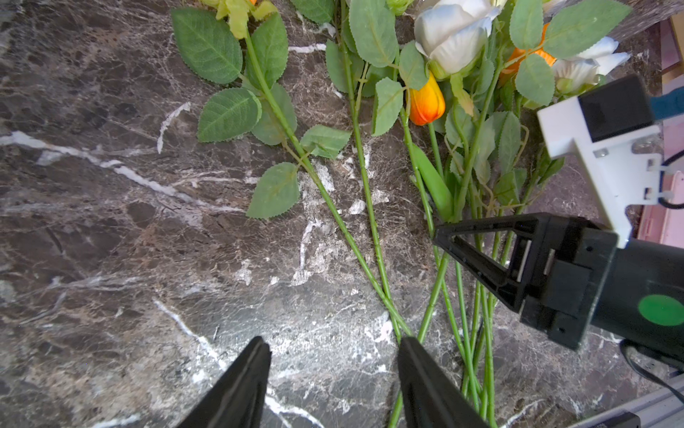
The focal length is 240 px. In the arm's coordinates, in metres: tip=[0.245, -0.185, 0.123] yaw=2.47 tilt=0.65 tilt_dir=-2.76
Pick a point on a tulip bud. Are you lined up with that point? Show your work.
Tulip bud: at (428, 106)
Going straight down, the gripper lands at: (286, 289)
Offset right in the picture ~ 0.120 m
Offset up in the picture ~ 0.151 m
Picture right, in the arm's axes = (cos(yaw), sin(yaw)) = (cos(2.47), sin(2.47)) = (-0.783, 0.622)
Picture up, in the arm's axes = (-sin(yaw), cos(yaw)) = (-0.622, -0.783)
Move = offset right * picture right + offset up * picture up = 0.120 * (-0.783, 0.622) + 0.151 * (-0.622, -0.783) = (-0.188, -0.044) m
Target = tip + move = (0.245, -0.185) + (-0.188, -0.044) = (0.057, -0.229) m
Distance to move = sqrt((-0.188)**2 + (-0.044)**2) = 0.193 m
Lined up (within 0.02 m)? 0.193 >= 0.02, so no
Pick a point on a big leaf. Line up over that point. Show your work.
Big leaf: at (276, 192)
Going straight down, the gripper lands at: (286, 289)
Offset right in the picture ~ -0.010 m
Offset up in the picture ~ 0.075 m
Picture right, in the arm's axes = (cos(yaw), sin(yaw)) = (cos(2.47), sin(2.47)) = (-0.783, 0.622)
Picture up, in the arm's axes = (-sin(yaw), cos(yaw)) = (-0.622, -0.783)
Move = offset right * picture right + offset up * picture up = -0.010 * (-0.783, 0.622) + 0.075 * (-0.622, -0.783) = (-0.039, -0.065) m
Target = tip + move = (0.245, -0.185) + (-0.039, -0.065) = (0.206, -0.250) m
Distance to move = sqrt((-0.039)**2 + (-0.065)**2) = 0.076 m
Lined up to begin with (within 0.02 m)? 0.076 >= 0.02, so no
